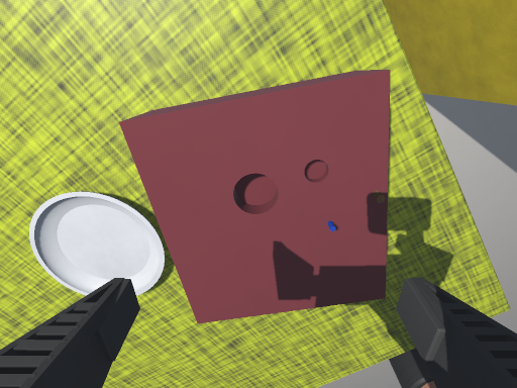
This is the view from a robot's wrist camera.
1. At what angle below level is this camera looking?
around 65°
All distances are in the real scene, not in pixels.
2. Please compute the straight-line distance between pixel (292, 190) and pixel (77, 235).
around 232 mm
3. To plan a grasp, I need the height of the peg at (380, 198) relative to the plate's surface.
around 7 mm
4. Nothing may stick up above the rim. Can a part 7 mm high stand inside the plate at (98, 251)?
yep
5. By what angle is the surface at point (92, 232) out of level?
around 0°
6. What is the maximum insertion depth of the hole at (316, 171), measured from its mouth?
around 7 mm
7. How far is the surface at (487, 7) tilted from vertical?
around 0°
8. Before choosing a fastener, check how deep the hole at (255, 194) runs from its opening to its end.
around 15 mm
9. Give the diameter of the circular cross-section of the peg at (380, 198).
around 6 mm
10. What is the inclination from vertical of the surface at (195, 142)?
around 90°
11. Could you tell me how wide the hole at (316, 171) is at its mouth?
around 17 mm
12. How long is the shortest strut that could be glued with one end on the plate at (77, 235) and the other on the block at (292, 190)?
around 28 mm
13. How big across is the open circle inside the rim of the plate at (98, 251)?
around 123 mm
